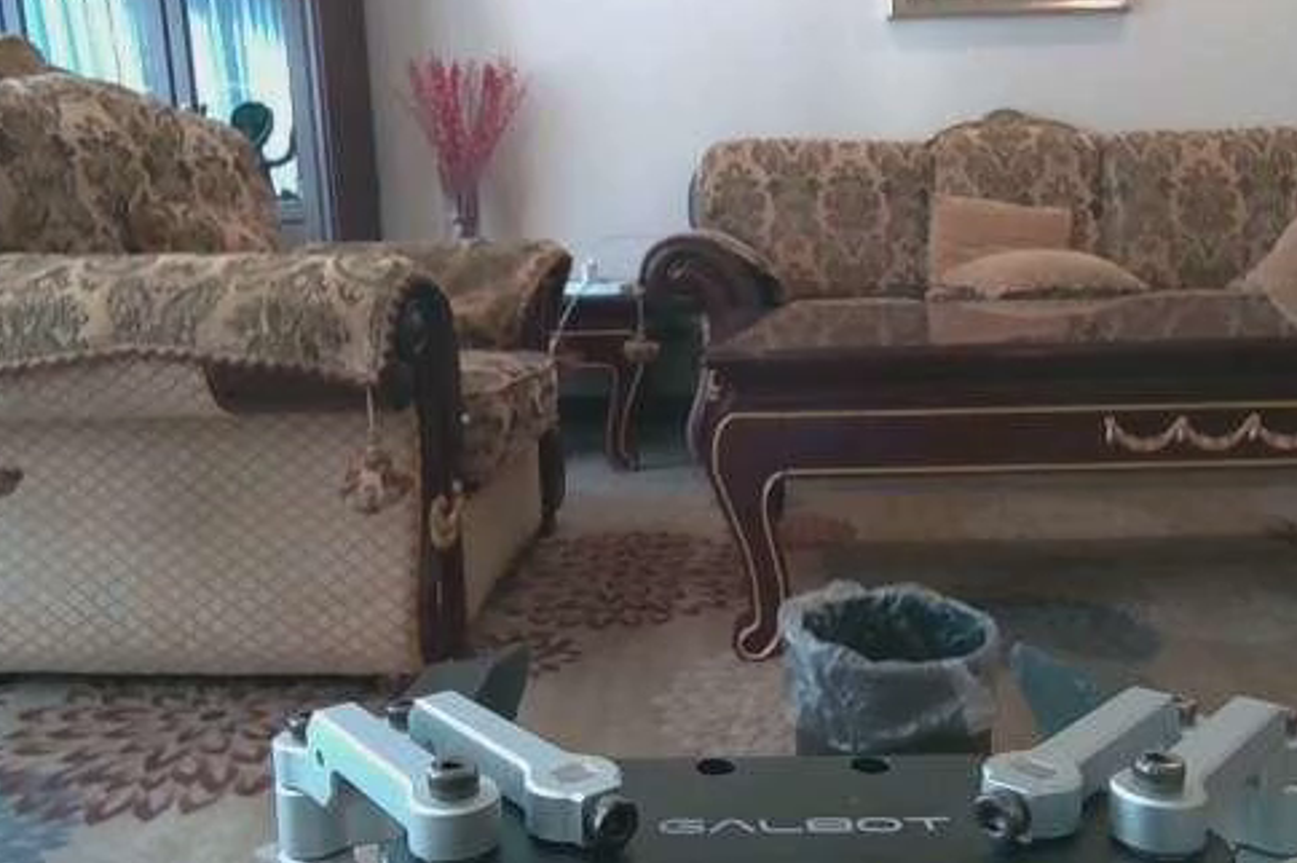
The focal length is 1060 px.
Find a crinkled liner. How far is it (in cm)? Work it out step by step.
Position in the image: (920, 679)
Opposite edges: (786, 667), (995, 667)
Apparent size = 995 - 786 = 209 px
True size ~ 21.7 cm
Depth = focal length * true size / apparent size = 1060 * 21.7 / 209 = 110.1 cm
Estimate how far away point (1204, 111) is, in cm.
360.0
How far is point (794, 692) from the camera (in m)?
1.13
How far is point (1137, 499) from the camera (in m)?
2.62
